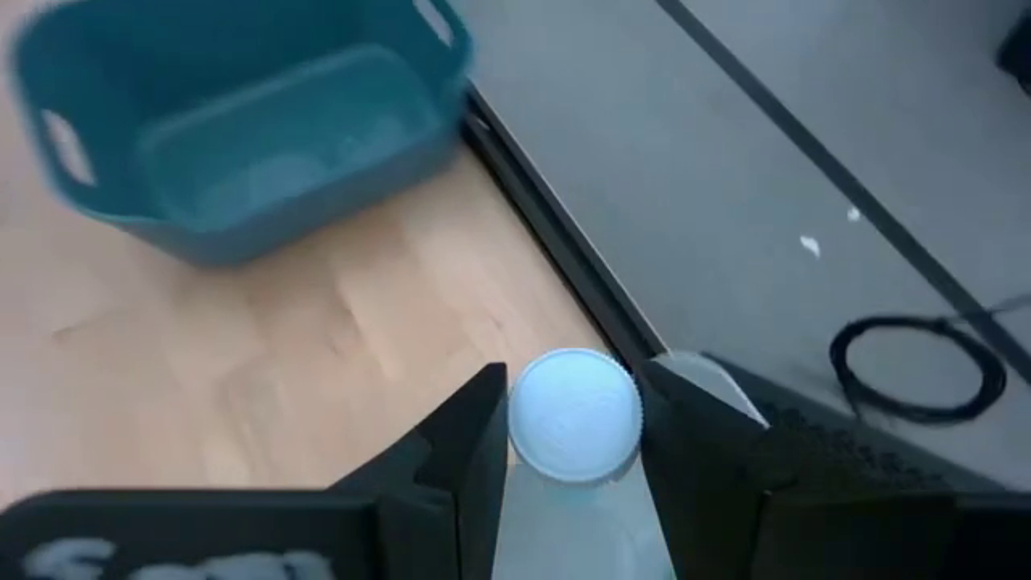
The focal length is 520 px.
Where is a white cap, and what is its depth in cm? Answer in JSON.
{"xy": [574, 401], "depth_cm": 9.8}
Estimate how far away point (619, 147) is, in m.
1.253
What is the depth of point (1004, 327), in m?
1.225
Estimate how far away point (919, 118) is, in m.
1.489
